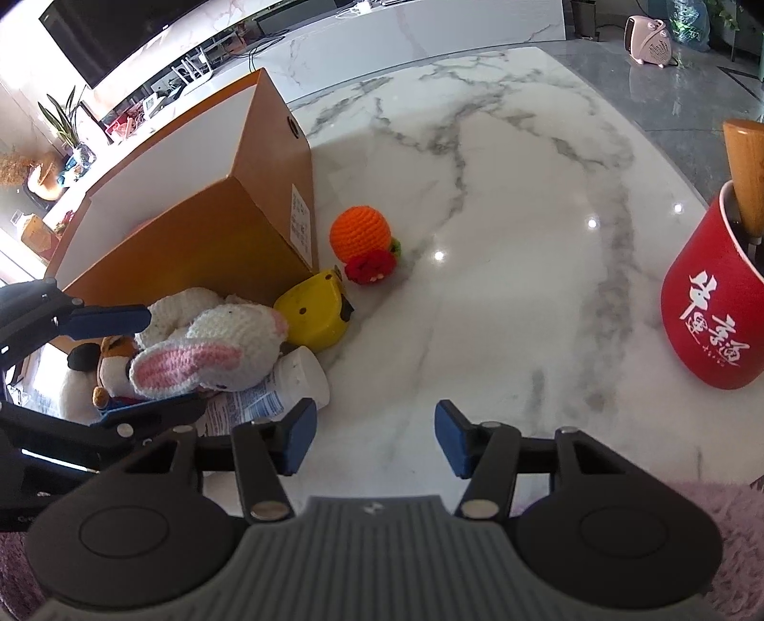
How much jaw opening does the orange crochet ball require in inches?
1.6
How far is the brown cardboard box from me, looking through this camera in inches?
8.3
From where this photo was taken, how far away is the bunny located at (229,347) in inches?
7.0
